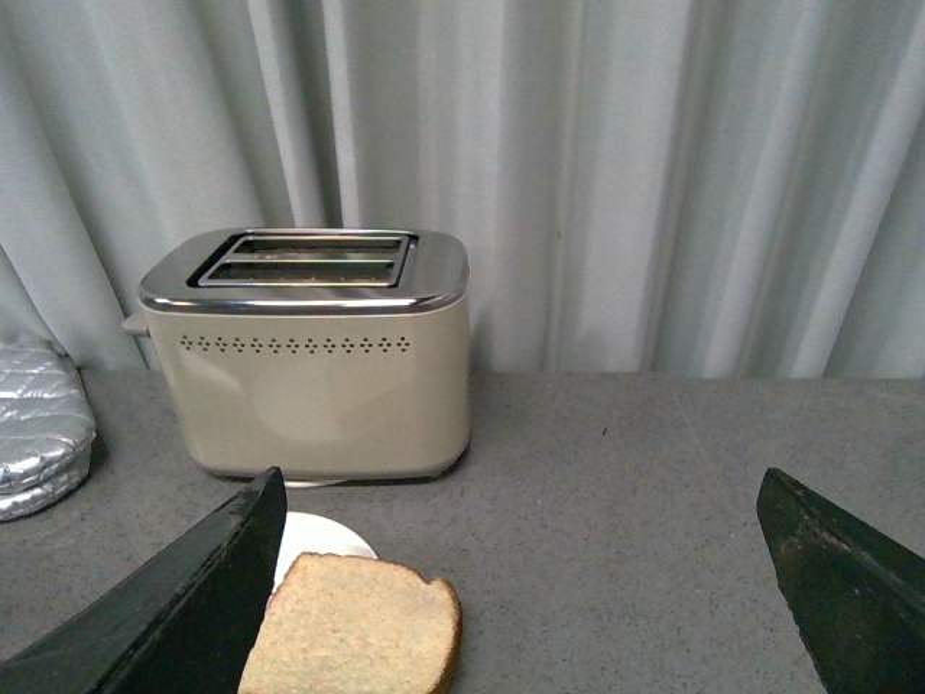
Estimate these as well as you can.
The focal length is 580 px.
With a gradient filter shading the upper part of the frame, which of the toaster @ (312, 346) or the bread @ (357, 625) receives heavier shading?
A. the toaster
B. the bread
A
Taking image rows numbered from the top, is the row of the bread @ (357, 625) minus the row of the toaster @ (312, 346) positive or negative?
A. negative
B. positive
B
